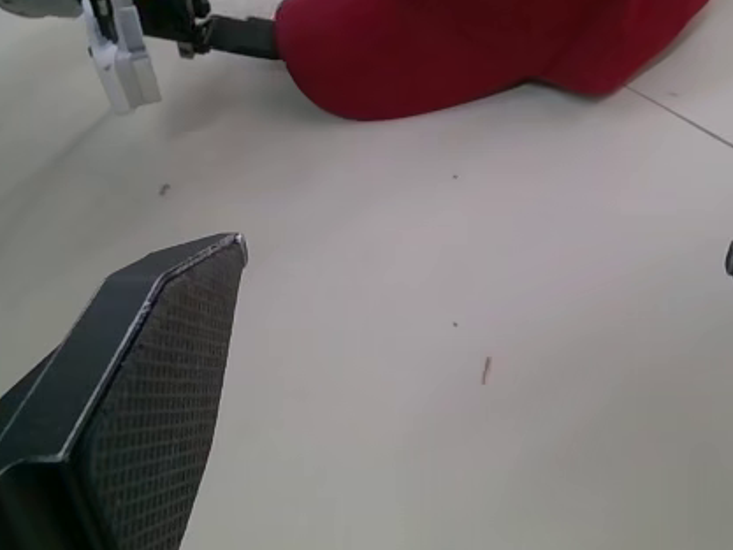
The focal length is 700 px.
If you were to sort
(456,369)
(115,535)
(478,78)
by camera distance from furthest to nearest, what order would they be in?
(478,78), (456,369), (115,535)

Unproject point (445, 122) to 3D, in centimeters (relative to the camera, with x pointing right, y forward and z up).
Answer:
(4.5, 38.7, 8.7)

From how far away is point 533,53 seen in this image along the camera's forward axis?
0.371 m

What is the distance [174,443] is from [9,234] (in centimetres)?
38.7

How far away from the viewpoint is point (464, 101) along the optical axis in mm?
390

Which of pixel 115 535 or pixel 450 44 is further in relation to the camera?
pixel 450 44

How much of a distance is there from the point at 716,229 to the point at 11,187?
1.333 feet

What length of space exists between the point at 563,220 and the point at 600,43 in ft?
0.381

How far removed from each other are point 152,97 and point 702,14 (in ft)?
1.051

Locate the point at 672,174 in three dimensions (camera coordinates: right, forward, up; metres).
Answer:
(0.145, 0.321, 0.047)

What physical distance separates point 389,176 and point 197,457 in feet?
0.977

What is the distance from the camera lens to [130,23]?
1.149 ft

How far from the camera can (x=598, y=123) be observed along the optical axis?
0.356m

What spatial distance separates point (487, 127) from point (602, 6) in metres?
0.090

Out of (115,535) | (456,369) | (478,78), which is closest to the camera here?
(115,535)

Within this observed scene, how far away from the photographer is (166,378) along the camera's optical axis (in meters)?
0.075

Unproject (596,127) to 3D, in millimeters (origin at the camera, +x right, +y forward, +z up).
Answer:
(120, 354, 77)

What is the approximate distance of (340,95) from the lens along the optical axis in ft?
1.325

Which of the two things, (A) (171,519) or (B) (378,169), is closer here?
(A) (171,519)

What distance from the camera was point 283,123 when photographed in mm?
417

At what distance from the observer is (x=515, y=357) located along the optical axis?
0.278m

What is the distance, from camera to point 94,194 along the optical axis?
1.362ft

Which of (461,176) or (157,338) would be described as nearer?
(157,338)
